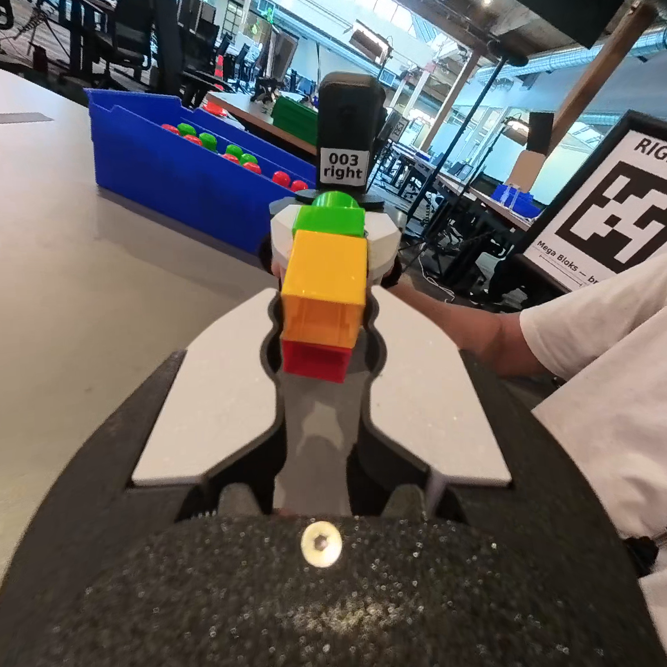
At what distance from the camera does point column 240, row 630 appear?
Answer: 4.3 centimetres, roughly.
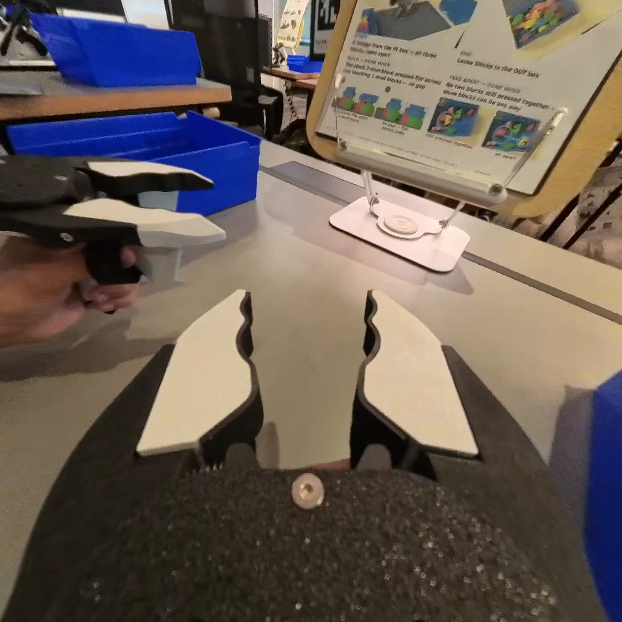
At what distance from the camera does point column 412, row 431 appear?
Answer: 6.4 centimetres, roughly.
